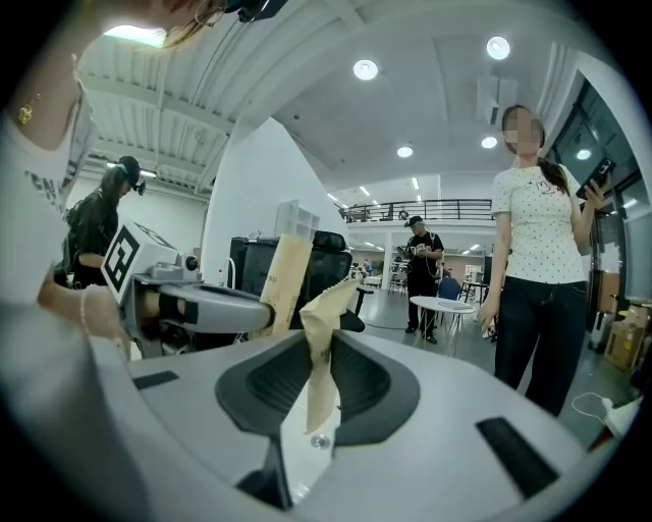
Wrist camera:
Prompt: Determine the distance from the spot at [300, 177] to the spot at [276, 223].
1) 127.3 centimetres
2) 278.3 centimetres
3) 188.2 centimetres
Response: 1

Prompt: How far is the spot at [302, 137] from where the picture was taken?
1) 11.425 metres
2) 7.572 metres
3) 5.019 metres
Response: 3

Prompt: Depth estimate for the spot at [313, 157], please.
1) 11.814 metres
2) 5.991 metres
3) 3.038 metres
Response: 2

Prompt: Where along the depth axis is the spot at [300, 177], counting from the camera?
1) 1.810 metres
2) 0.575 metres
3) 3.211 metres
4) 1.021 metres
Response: 3

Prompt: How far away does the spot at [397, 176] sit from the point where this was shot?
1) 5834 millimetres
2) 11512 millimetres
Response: 1

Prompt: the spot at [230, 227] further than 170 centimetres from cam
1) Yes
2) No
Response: 2

